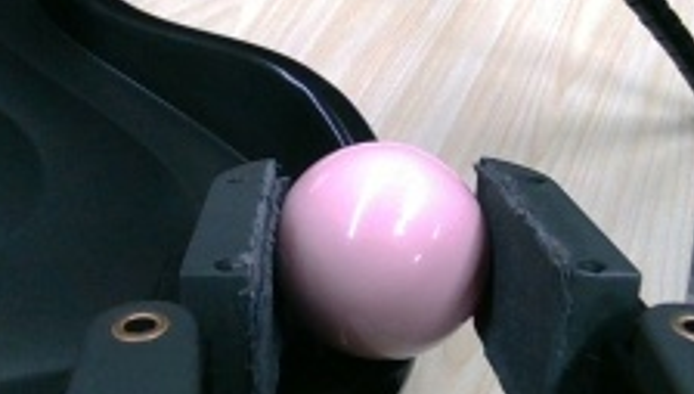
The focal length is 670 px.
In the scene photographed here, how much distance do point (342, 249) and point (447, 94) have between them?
242 millimetres

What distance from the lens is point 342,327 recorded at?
0.296ft

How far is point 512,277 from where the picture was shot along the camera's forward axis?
0.088 metres

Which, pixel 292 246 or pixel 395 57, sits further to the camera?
pixel 395 57

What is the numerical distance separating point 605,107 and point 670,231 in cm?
7.2

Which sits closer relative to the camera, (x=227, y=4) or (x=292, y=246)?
(x=292, y=246)

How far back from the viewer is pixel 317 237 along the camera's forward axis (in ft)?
0.296

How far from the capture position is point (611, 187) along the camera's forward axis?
0.946 feet

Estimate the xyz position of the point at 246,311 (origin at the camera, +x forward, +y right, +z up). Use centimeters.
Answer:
(7.2, -1.1, -1.2)

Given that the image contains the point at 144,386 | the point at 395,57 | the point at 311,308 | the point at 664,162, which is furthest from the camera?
the point at 395,57

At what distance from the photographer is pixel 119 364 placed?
0.063 m

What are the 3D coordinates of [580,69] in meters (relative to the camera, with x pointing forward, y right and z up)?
(0.337, 0.116, 0.063)

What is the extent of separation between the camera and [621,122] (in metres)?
0.314

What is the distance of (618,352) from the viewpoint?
7.3 cm

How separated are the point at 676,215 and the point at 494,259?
0.718 feet

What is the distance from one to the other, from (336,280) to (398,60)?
10.16 inches

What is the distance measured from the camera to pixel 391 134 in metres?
0.300
